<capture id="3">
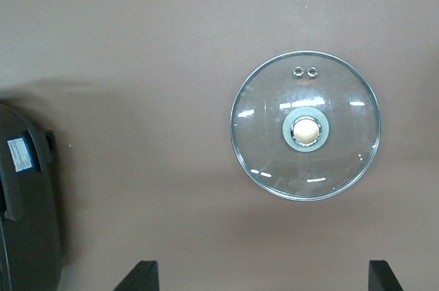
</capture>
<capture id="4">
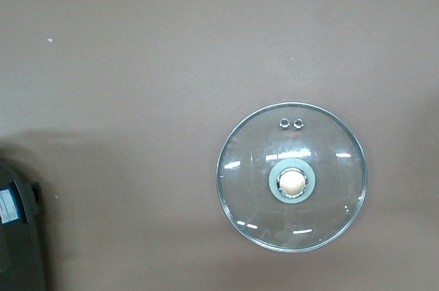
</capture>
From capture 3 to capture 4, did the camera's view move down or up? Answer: up
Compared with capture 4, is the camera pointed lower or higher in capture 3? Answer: lower
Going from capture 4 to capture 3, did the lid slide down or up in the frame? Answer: up
